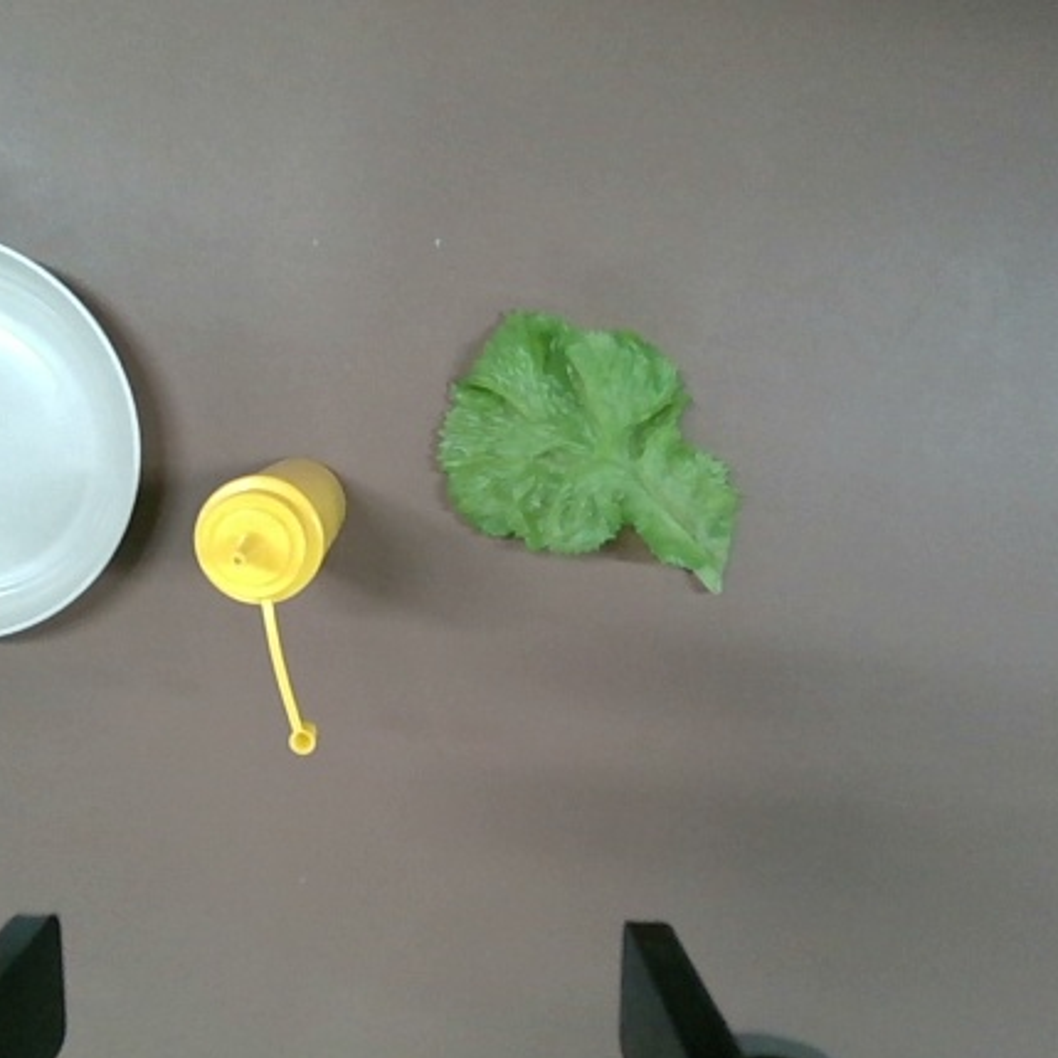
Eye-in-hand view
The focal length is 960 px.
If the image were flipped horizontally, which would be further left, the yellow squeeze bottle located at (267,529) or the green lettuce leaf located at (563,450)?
the green lettuce leaf

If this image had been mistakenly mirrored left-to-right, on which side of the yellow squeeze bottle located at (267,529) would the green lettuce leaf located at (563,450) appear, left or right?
left

